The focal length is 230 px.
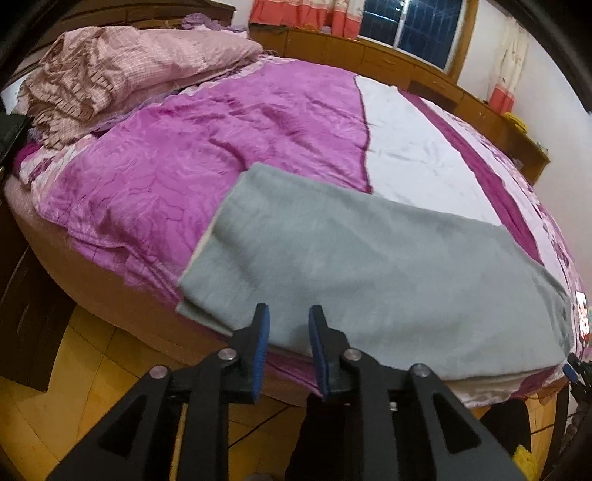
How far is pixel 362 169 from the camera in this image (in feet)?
0.86

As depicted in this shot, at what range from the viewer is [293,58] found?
160.4cm

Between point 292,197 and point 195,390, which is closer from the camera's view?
point 195,390

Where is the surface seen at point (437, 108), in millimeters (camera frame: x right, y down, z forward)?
(952, -910, 977)

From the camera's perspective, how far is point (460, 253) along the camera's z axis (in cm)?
19.0

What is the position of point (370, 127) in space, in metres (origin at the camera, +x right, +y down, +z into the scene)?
(0.178, -0.267, 0.407)

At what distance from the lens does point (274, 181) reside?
7.34 inches

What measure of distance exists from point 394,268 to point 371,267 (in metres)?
0.02

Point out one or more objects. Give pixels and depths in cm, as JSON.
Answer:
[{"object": "soft grey fleece pants", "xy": [370, 266], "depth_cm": 16.3}]

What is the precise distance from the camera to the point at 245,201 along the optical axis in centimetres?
16.7

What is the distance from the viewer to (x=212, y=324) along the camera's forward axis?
0.13m

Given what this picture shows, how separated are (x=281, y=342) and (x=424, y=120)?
82.4 cm

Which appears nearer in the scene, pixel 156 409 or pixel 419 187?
pixel 156 409

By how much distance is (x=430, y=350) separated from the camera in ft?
0.44

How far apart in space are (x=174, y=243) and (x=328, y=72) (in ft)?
3.70

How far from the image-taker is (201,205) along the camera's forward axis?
0.592ft

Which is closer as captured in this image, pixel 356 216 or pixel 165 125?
pixel 356 216

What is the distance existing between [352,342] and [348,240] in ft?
0.25
